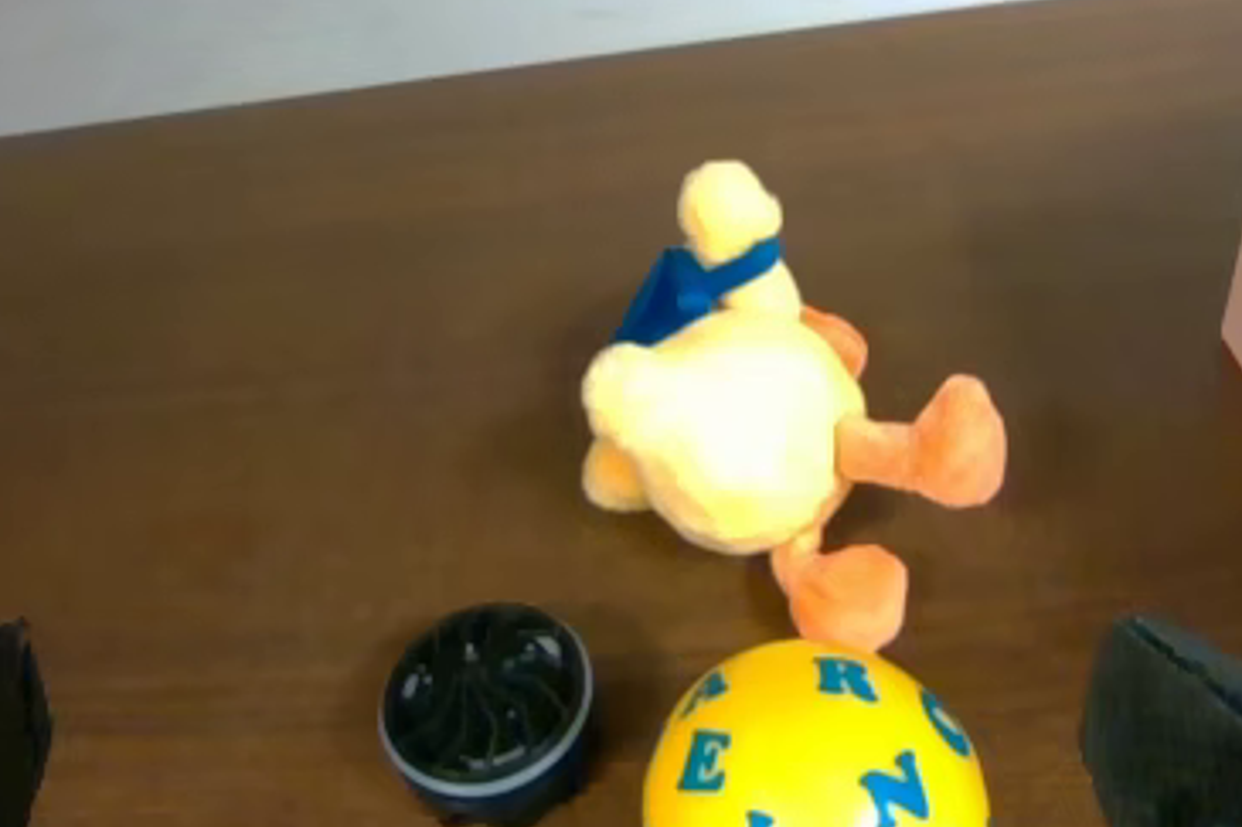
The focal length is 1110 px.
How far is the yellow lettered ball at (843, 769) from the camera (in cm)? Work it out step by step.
Real size ~ 6.6 cm
Edge pixels: (648, 769), (981, 769)
Size in the image = 981 - 648 = 333 px
Distance from the camera = focal length * real size / size in the image = 1110 * 6.6 / 333 = 22.0 cm
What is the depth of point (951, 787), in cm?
21.1
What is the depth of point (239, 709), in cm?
29.8
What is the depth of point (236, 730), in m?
0.293
